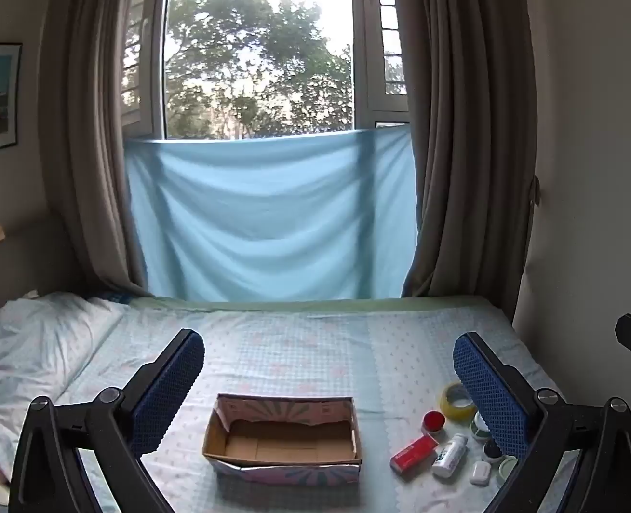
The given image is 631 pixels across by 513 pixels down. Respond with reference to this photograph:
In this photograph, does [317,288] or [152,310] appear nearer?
[152,310]

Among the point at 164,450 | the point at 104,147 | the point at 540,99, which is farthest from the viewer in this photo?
the point at 104,147

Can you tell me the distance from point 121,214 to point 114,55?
0.690 meters

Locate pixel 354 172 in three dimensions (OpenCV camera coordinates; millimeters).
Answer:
(152, -332, 1132)

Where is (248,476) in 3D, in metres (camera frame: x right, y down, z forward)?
(-0.141, 0.446, 0.470)

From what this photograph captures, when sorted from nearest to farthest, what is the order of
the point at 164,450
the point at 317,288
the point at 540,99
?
the point at 164,450
the point at 540,99
the point at 317,288

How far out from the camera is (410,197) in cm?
115.1

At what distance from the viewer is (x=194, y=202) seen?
1.208 metres

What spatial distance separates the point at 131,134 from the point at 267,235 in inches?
32.09

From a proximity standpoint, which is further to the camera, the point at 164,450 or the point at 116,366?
the point at 116,366

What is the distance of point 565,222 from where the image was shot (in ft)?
2.389

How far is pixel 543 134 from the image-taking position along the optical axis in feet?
2.526

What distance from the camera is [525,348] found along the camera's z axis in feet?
2.483

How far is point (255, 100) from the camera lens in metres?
1.075

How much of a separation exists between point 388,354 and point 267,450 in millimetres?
451

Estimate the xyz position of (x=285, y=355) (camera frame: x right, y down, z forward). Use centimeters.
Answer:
(-9.2, 29.9, 86.6)

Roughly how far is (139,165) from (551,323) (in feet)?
5.953

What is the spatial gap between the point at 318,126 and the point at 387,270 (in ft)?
2.250

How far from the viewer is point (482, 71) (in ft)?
2.387

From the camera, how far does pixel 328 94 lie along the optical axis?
3.464ft

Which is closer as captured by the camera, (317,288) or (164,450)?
(164,450)

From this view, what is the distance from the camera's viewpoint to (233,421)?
63.4 cm

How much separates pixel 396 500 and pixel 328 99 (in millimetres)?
1290
